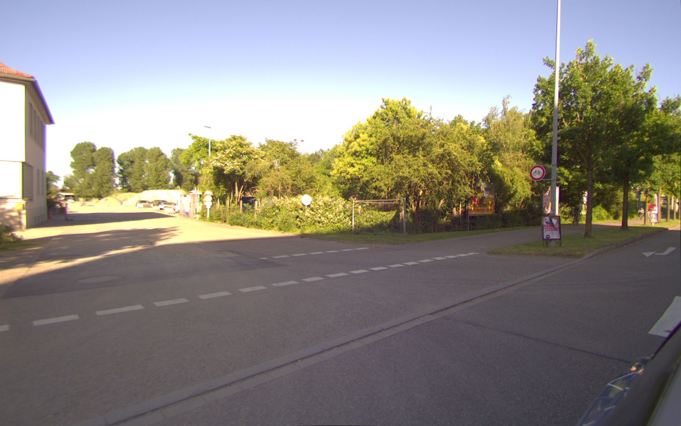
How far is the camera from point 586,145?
736 inches

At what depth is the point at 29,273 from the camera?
294 inches

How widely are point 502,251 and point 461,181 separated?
10.6 metres

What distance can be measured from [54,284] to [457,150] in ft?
59.1

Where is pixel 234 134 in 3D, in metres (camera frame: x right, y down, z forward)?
(-7.97, -5.64, 27.82)

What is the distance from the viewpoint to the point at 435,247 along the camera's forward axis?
1287cm

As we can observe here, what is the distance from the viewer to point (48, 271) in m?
7.66

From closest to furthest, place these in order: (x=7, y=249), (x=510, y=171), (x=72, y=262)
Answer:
(x=72, y=262), (x=7, y=249), (x=510, y=171)

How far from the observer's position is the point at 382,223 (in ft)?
68.6

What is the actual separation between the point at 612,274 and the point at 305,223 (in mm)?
14743

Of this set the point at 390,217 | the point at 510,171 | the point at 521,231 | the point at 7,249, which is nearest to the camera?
the point at 7,249

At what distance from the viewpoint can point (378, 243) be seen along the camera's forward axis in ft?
46.6

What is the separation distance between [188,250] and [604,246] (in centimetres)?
1489

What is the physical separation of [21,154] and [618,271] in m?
27.5

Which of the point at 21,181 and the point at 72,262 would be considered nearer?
the point at 72,262

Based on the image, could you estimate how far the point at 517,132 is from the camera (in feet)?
142

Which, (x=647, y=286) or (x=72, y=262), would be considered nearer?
(x=647, y=286)

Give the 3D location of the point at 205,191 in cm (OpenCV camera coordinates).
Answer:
(-1220, -161, 3303)

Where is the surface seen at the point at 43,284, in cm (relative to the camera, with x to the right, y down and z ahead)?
(-531, 133, 639)

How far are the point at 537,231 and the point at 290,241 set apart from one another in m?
14.3

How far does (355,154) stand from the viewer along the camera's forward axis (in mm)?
24774

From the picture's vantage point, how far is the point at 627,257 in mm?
11052

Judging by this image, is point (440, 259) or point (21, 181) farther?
point (21, 181)
